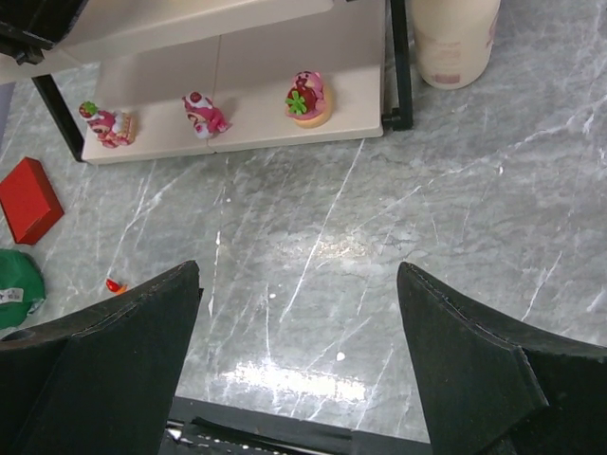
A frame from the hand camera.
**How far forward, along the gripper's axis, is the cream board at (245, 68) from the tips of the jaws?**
Estimated 39.9 cm.

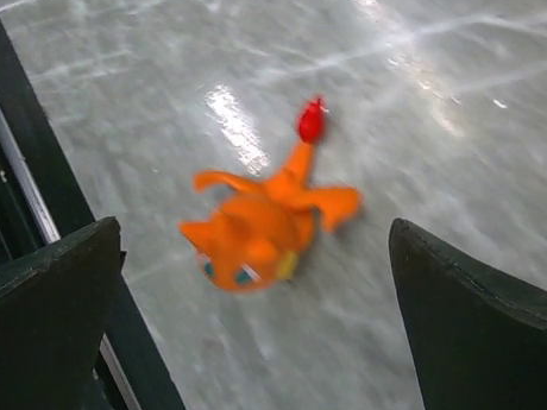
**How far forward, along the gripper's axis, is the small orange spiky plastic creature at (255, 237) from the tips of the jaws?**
Estimated 1.0 cm.

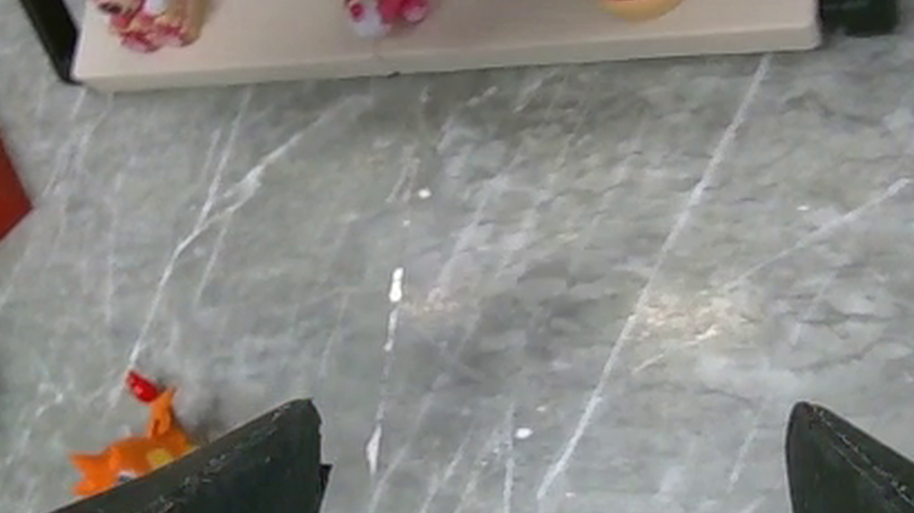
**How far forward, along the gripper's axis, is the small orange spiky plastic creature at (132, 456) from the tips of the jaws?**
Estimated 15.6 cm.

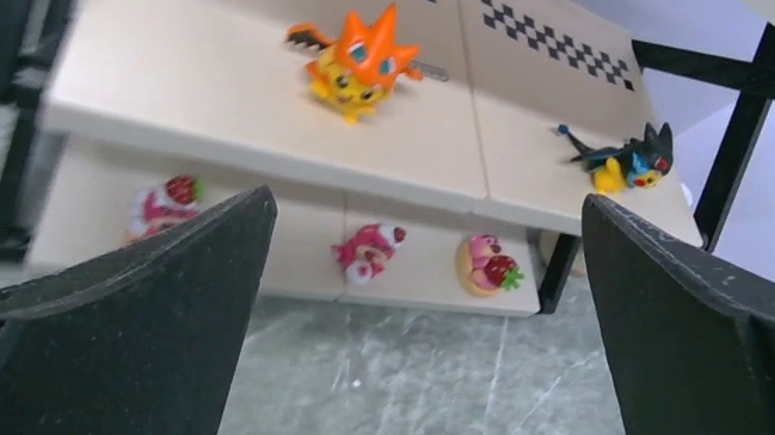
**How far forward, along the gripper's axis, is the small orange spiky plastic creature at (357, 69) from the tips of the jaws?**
Estimated 10.8 cm.

